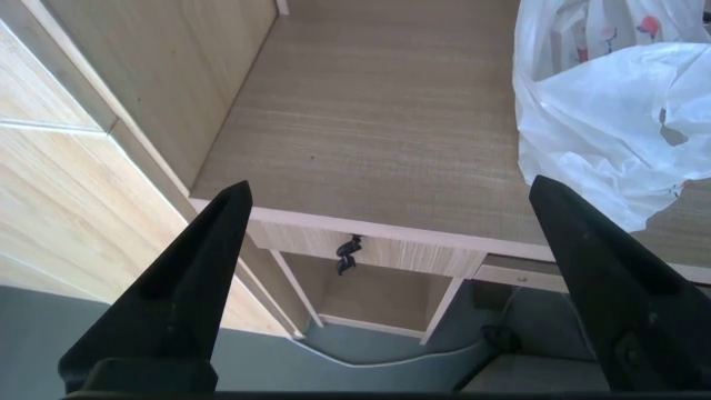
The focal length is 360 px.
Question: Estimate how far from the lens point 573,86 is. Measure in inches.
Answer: Close to 11.9in.

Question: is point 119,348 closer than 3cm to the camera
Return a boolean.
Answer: false

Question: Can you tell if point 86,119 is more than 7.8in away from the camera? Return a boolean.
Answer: true

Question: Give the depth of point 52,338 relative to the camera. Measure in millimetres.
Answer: Maybe 1023mm.

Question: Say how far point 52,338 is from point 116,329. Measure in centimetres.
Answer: ~129.8cm

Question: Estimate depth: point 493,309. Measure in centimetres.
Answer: It's about 97.7cm away.

